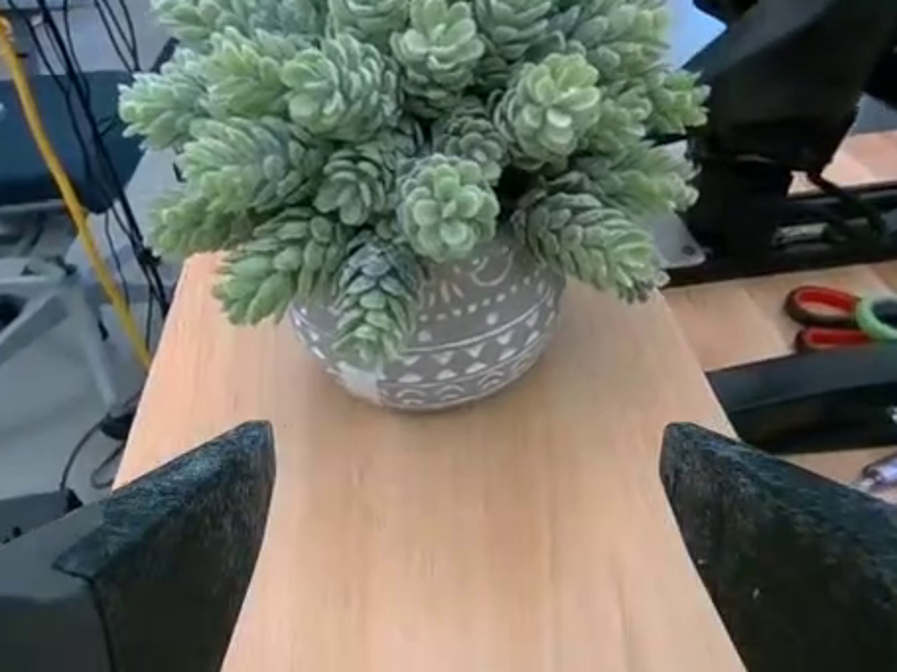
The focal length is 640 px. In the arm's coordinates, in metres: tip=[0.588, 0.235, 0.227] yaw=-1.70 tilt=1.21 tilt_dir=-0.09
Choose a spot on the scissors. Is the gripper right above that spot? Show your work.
Scissors: pixel (886, 310)
Going straight down, the gripper lands at: (490, 642)
Offset right in the picture ≈ 0.270 m
Offset up in the picture ≈ 0.250 m
Picture right, in the arm's axes = (cos(yaw), sin(yaw)) = (cos(-1.70), sin(-1.70)) = (-0.129, -0.992)
Picture up, in the arm's axes = (-sin(yaw), cos(yaw)) = (0.992, -0.129)
Move = offset right × picture right + offset up × picture up = 0.270 × (-0.129, -0.992) + 0.250 × (0.992, -0.129) = (0.213, -0.300) m
New position = tip + move = (0.588, 0.235) + (0.213, -0.300) = (0.801, -0.065) m
Distance to move = √(0.213² + (-0.300)²) = 0.368 m
Lined up (within 0.02 m)? 0.368 ≥ 0.02, so no
